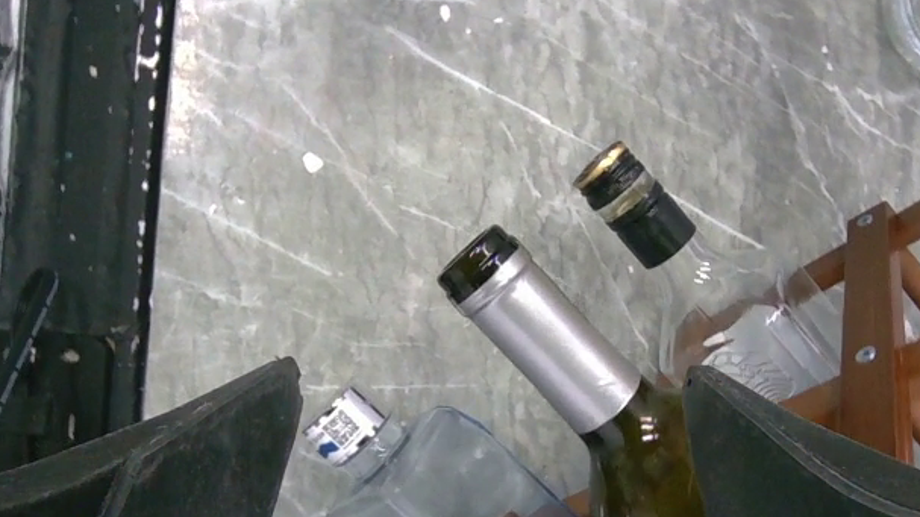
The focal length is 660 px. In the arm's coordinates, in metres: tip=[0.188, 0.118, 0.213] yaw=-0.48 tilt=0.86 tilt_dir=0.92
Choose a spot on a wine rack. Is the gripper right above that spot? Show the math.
Wine rack: pixel (872, 404)
Going straight down, the gripper lands at: (431, 322)
Error right in the image ≈ 0.131 m
Error up in the image ≈ -0.018 m
Image right, in the arm's axes = (cos(yaw), sin(yaw)) = (cos(-0.48), sin(-0.48)) = (0.887, -0.462)
Image up, in the arm's axes = (-sin(yaw), cos(yaw)) = (0.462, 0.887)
Move = error right × image right + error up × image up = 0.131 × (0.887, -0.462) + (-0.018) × (0.462, 0.887) = (0.108, -0.076) m
New position = tip + move = (0.188, 0.118) + (0.108, -0.076) = (0.296, 0.042) m
Length of the move = √(0.108² + (-0.076)²) = 0.132 m
Lined up (within 0.02 m)? 0.132 ≥ 0.02, so no
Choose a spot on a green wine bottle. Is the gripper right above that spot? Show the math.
Green wine bottle: pixel (622, 414)
Going straight down, the gripper lands at: (431, 322)
Error right in the image ≈ 0.050 m
Error up in the image ≈ -0.019 m
Image right, in the arm's axes = (cos(yaw), sin(yaw)) = (cos(-0.48), sin(-0.48)) = (0.887, -0.462)
Image up, in the arm's axes = (-sin(yaw), cos(yaw)) = (0.462, 0.887)
Move = error right × image right + error up × image up = 0.050 × (0.887, -0.462) + (-0.019) × (0.462, 0.887) = (0.036, -0.040) m
New position = tip + move = (0.188, 0.118) + (0.036, -0.040) = (0.224, 0.078) m
Length of the move = √(0.036² + (-0.040)²) = 0.054 m
Lined up (within 0.02 m)? 0.054 ≥ 0.02, so no
